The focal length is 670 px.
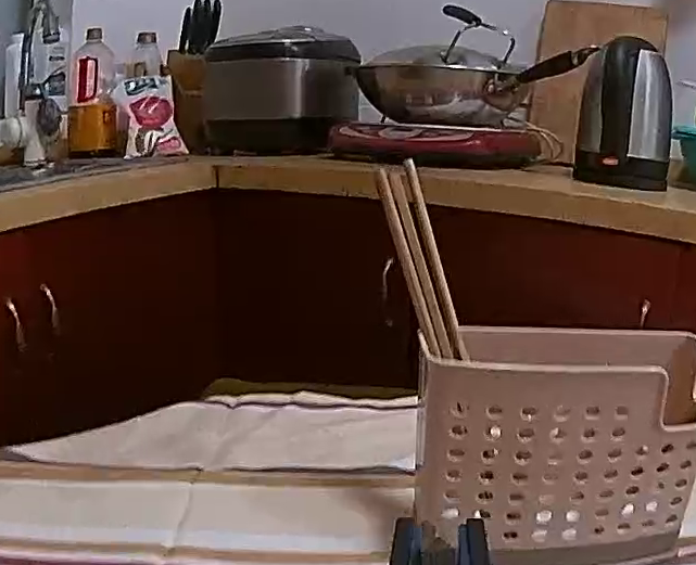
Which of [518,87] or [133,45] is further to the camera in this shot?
[133,45]

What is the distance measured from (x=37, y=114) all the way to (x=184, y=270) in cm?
52.6

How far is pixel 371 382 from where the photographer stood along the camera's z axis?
1014 millimetres

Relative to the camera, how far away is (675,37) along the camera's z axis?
1.175 meters

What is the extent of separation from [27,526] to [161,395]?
0.604 m

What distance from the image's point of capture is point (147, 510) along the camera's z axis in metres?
0.453

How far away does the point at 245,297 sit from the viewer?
111.3 cm

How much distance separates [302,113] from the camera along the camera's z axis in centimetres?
118.5

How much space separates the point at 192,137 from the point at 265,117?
0.244 m

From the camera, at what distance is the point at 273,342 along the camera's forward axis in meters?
1.103

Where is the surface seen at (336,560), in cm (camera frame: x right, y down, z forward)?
(-1.1, 17.6, 40.3)

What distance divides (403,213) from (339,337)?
652mm

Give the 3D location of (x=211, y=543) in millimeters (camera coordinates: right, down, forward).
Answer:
(-95, 171, 417)

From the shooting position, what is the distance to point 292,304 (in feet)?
3.490

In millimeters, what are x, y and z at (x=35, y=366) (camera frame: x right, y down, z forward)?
(-408, 95, 798)

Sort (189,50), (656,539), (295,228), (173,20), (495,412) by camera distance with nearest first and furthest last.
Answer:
(495,412) < (656,539) < (295,228) < (189,50) < (173,20)

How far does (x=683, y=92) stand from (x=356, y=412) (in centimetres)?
85.1

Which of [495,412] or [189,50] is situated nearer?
[495,412]

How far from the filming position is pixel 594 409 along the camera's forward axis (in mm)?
352

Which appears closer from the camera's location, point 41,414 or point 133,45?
point 41,414

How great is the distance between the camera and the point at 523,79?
1000mm

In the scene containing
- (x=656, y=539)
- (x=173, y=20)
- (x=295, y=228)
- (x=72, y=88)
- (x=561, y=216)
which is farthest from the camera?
(x=173, y=20)

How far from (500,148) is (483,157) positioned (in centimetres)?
4.6
